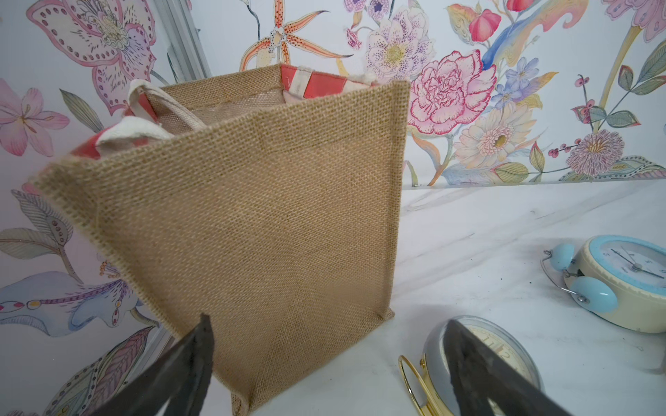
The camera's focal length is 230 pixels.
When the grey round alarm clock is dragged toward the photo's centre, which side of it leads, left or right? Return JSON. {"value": "left"}
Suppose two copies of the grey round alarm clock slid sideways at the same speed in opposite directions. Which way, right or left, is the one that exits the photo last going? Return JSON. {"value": "left"}
